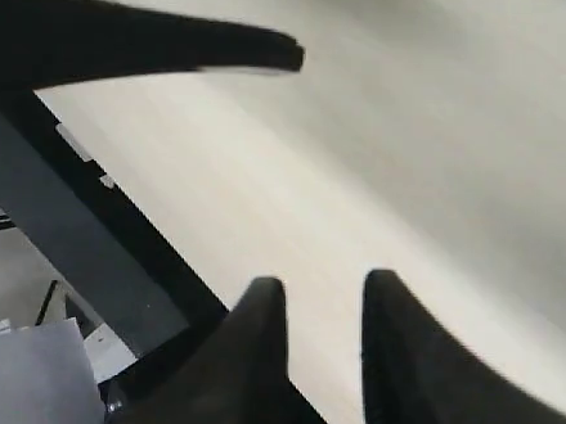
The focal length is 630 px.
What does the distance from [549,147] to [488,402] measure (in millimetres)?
105

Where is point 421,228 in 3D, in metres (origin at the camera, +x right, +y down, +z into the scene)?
(0.043, 0.005, 0.199)

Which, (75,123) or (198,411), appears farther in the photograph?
(75,123)

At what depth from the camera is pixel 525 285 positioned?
178 mm

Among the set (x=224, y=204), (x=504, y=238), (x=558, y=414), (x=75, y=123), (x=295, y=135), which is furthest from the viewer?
(x=75, y=123)

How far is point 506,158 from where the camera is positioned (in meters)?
0.170

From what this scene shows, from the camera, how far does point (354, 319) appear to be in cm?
23.6

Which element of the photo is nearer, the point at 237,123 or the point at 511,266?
the point at 511,266

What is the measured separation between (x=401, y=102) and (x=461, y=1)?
35mm

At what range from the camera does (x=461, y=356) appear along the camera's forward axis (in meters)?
0.085

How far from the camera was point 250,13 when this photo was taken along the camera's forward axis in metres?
0.226

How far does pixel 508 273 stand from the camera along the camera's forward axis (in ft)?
0.593

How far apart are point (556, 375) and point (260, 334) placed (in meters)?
0.123

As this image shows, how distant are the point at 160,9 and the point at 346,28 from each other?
0.111m

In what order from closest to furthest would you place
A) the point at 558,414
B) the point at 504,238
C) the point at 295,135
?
the point at 558,414 → the point at 504,238 → the point at 295,135

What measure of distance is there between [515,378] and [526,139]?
7.4 centimetres

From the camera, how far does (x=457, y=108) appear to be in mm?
176

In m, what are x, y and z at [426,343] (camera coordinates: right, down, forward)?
(0.020, 0.018, 0.088)

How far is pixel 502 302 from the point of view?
0.609 feet

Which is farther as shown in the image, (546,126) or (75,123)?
(75,123)

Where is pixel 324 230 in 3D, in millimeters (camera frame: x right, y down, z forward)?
(15, 7, 233)

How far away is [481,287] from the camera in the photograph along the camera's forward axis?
18.9cm
